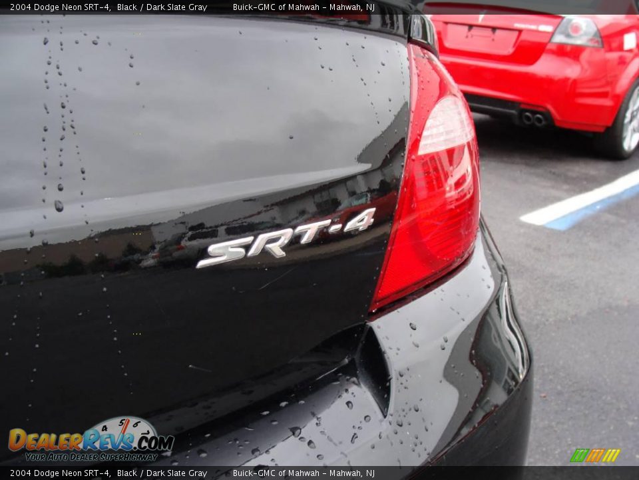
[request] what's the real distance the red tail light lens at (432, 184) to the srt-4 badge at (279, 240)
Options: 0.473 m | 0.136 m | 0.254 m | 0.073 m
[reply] 0.254 m
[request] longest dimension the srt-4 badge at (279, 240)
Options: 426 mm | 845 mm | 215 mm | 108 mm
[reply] 215 mm
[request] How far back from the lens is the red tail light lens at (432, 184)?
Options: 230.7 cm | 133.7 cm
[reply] 133.7 cm
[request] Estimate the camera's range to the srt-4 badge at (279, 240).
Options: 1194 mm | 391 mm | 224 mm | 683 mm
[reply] 1194 mm
